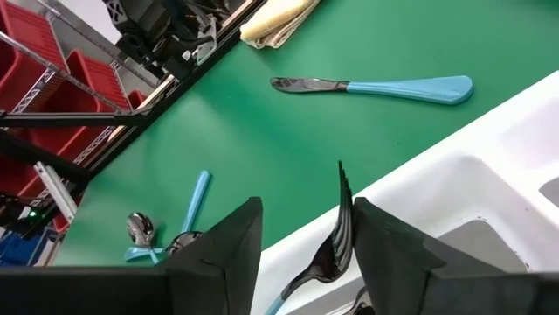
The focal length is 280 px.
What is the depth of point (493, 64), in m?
0.171
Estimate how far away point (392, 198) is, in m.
0.142
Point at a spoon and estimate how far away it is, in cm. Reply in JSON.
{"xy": [141, 228], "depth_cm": 33.3}
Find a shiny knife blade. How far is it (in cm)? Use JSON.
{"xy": [286, 84], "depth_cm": 30.5}
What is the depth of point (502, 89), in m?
0.160
